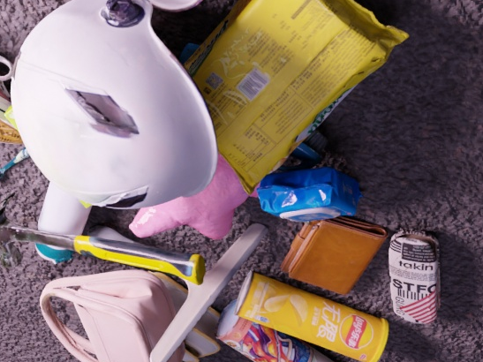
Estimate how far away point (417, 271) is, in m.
1.043
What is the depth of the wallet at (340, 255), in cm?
109.2
